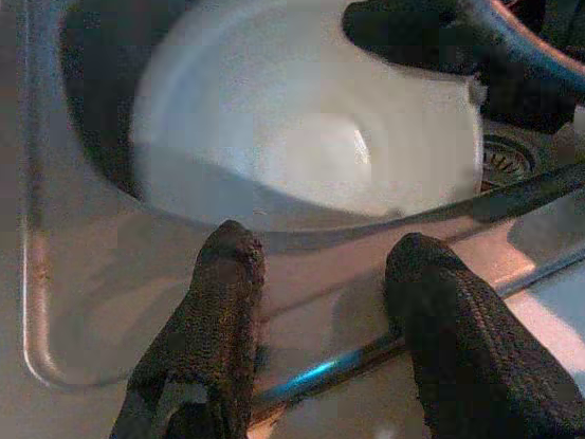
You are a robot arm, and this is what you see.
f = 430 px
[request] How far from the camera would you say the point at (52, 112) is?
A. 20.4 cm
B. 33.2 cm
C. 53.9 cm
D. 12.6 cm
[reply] A. 20.4 cm
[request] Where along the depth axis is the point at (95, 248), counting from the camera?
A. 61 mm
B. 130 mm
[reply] B. 130 mm
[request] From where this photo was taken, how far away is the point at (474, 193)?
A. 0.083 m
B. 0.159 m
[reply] B. 0.159 m
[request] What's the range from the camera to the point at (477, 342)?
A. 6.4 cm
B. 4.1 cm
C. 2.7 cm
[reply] A. 6.4 cm
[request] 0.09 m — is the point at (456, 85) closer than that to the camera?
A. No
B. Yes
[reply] A. No
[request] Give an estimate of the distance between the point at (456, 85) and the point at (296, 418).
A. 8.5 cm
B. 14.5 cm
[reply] B. 14.5 cm
